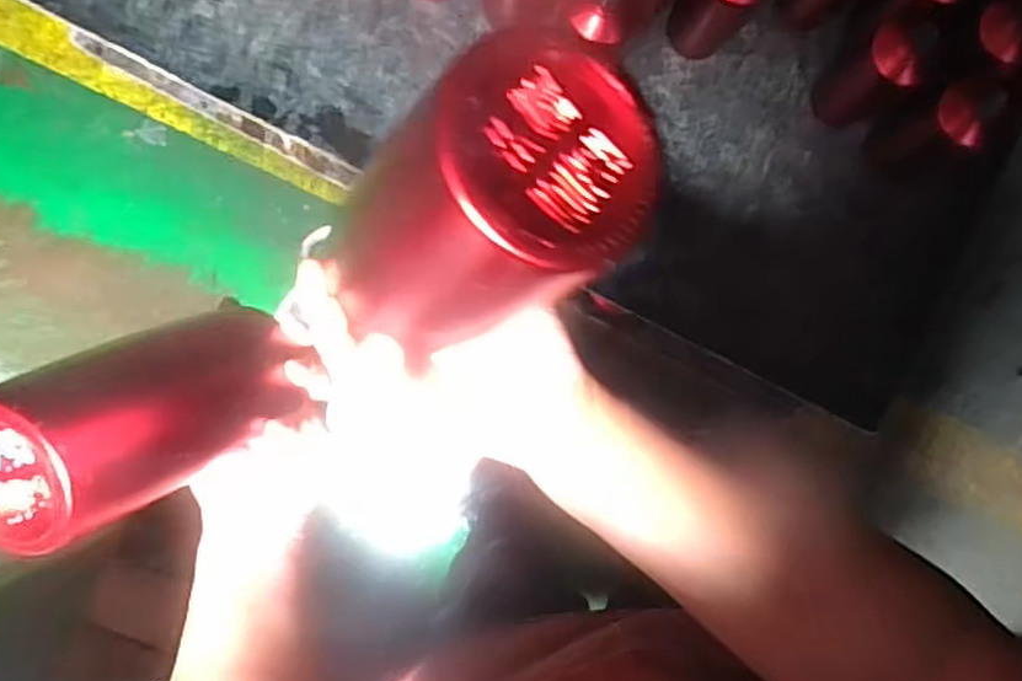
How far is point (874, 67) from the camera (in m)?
0.862
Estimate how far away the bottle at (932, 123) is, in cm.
89.3
